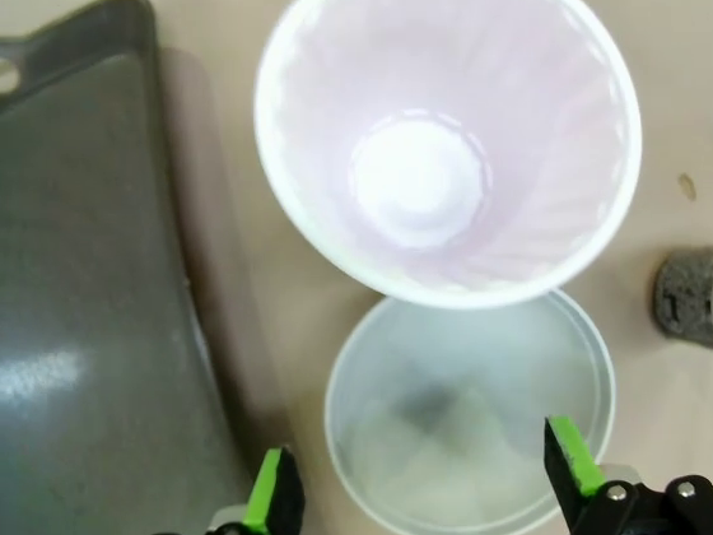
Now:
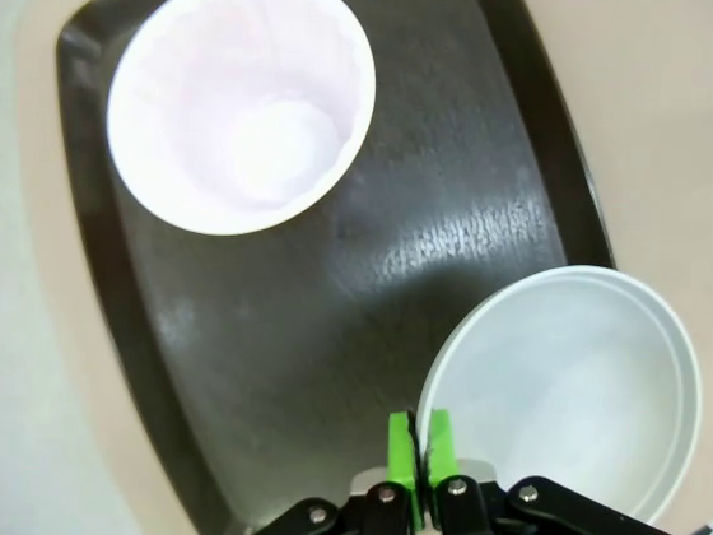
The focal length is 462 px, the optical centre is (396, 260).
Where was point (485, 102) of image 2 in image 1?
[119, 299]
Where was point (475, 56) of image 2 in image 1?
[113, 233]
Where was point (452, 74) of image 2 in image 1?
[86, 259]
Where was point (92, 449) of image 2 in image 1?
out of view
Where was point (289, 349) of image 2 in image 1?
out of view
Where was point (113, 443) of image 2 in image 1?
out of view
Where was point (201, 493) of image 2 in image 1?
out of view
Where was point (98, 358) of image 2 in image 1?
out of view
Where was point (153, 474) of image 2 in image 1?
out of view
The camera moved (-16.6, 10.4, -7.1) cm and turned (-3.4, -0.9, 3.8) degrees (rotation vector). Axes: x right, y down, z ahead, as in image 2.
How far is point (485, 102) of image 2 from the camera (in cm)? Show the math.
Same point in image 1: (119, 299)
Lens distortion: too large to triangulate
Estimated depth ≈ 24.9 cm
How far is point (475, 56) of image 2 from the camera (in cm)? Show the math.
Same point in image 1: (113, 233)
Lens distortion: too large to triangulate
Estimated depth ≈ 24.7 cm
